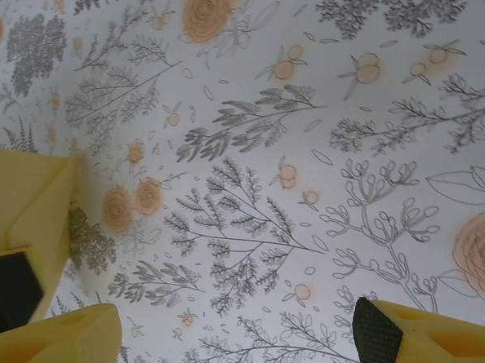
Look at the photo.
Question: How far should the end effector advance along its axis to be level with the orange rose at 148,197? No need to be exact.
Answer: 0.16 m

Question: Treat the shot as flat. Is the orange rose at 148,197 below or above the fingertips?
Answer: above

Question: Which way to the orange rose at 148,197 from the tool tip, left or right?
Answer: left

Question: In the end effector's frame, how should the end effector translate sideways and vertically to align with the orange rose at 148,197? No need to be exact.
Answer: left by 0.07 m / down by 0.04 m

